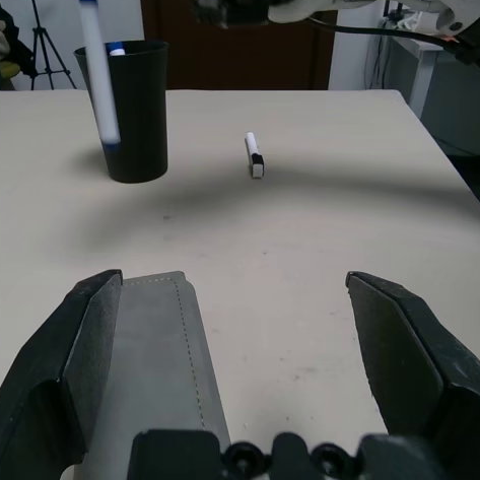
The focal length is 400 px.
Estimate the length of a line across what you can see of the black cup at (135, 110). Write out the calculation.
Physical size ≈ 13.3 cm
Edges: (135, 182), (136, 41)
Apparent size = sqrt((136 - 135)^2 + (182 - 41)^2) = 141 px
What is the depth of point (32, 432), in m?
0.070
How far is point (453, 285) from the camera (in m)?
0.238
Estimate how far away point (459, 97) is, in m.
1.705
